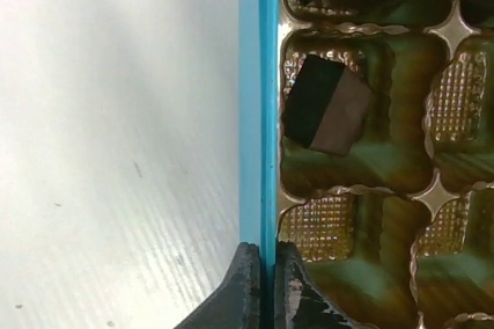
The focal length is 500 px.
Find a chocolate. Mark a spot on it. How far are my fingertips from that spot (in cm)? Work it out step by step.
Where the fingertips would meet: pixel (270, 253), depth ~ 14.9 cm
Chocolate: pixel (329, 101), depth ~ 17.7 cm
Forward = object depth - fingertip depth = 17.7 - 14.9 = 2.8 cm
Right of the fingertips ~ 2.0 cm
Down from the fingertips ~ -5.0 cm
Straight-line distance = sqrt(forward**2 + right**2 + down**2) = sqrt(2.8**2 + 2.0**2 + (-5.0)**2) = 6.1 cm
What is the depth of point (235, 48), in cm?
20.9
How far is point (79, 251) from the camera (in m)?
0.216
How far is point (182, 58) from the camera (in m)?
0.209
